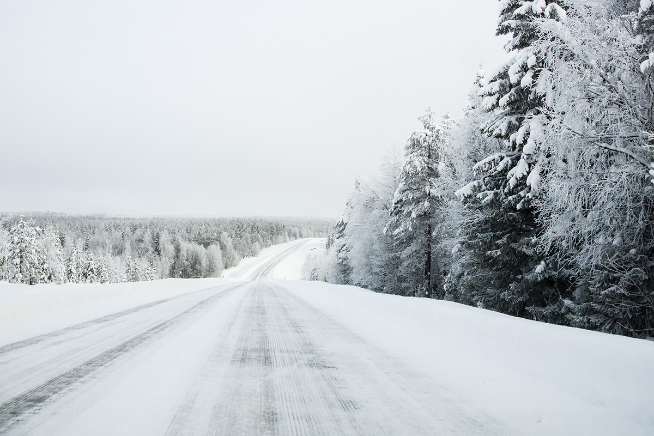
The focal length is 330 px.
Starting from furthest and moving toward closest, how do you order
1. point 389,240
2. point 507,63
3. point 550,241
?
point 389,240, point 507,63, point 550,241

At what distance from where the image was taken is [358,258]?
29484 mm

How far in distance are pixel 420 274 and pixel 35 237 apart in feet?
148

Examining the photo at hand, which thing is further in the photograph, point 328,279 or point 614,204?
point 328,279

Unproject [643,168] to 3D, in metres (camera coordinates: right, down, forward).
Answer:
(6.55, -1.03, 6.75)

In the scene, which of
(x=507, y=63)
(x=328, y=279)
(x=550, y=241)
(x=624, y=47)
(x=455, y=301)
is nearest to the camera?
(x=624, y=47)

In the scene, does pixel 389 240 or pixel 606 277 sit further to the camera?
pixel 389 240

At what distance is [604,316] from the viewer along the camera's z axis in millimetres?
8109

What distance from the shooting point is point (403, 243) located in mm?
23375

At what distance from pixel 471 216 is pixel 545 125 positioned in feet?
17.9

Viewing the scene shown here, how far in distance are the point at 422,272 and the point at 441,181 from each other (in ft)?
28.6

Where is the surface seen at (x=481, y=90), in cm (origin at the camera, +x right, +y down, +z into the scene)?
(528, -435, 1114)

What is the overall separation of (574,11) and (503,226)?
6.48 meters

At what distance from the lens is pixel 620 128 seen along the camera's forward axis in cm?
670

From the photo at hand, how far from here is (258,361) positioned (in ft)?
14.5

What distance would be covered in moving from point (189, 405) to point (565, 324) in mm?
11318

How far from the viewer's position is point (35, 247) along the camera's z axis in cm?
3788

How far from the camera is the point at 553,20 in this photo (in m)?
8.00

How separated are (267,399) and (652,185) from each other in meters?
8.68

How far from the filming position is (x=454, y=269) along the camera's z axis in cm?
1761

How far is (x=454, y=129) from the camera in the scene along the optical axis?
1766 centimetres

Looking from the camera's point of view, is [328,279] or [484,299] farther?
[328,279]

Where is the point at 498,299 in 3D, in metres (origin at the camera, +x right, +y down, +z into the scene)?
(5.91, 2.81, 11.26)
